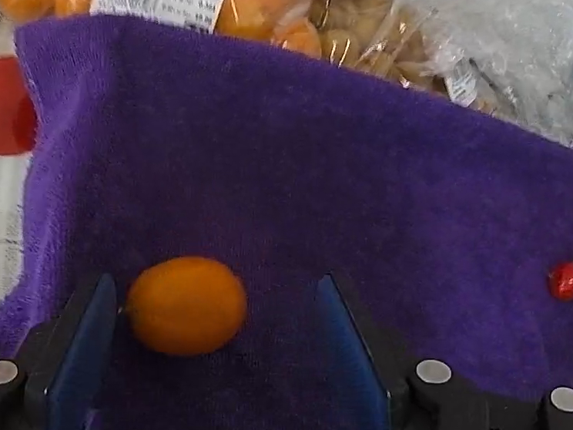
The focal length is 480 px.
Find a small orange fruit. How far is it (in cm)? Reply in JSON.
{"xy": [185, 305], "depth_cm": 13.3}
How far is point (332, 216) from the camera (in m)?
0.196
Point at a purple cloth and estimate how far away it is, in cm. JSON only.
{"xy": [301, 211], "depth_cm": 19.3}
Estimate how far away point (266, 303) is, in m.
0.167
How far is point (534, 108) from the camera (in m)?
0.267
